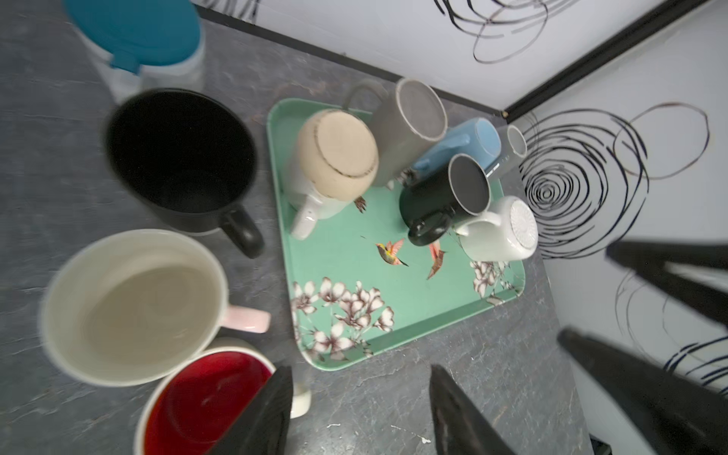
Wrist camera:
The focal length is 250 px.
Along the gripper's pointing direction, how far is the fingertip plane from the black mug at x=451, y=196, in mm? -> 231 millimeters
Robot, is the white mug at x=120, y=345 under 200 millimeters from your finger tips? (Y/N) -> Y
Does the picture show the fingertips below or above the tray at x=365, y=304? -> Below
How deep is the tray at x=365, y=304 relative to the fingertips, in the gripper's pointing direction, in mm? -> 189 millimeters
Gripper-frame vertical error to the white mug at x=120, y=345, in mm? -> Down by 39 millimeters
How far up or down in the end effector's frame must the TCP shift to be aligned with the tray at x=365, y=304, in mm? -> Down by 135 millimeters
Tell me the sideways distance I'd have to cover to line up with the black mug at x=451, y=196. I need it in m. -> Right by 0.11 meters
